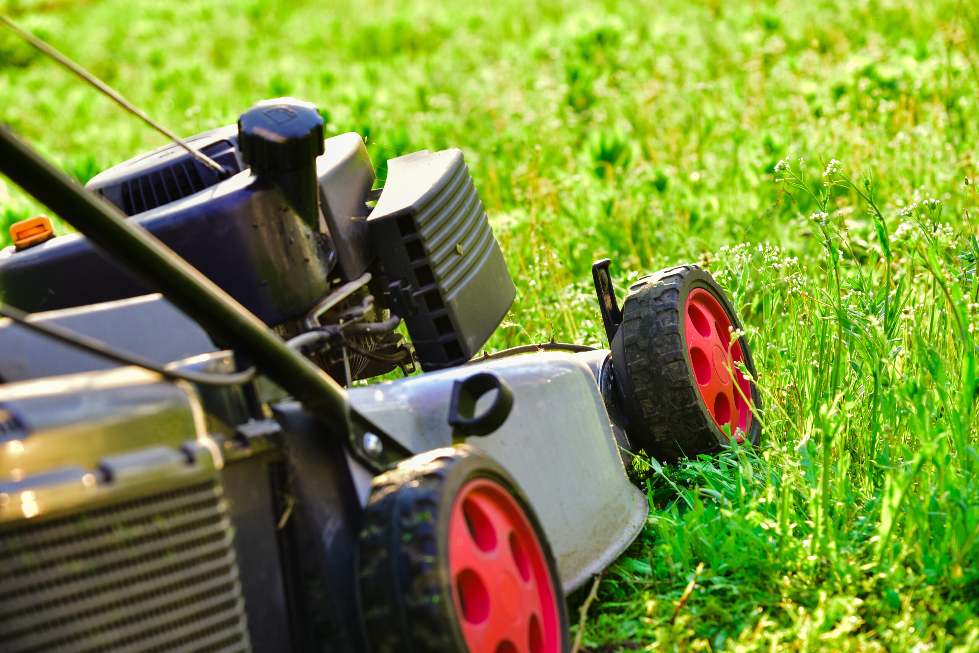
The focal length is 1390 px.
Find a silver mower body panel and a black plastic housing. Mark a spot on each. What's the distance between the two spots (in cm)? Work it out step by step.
Silver mower body panel: pixel (534, 450), depth ≈ 114.1 cm
Black plastic housing: pixel (439, 256), depth ≈ 125.0 cm
Difference in the image plane ≈ 18.4 cm
Depth difference = 125.0 - 114.1 = 10.9 cm
Straight-line distance = √(difference in the image plane² + depth difference²) = √(18.4² + 10.9²) = 21.4 cm
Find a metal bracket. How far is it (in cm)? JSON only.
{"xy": [606, 297], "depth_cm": 137.5}
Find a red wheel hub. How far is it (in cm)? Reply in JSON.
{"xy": [717, 363], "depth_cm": 137.2}
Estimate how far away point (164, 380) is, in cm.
91.6
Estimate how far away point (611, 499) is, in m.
1.215
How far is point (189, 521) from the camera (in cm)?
90.6
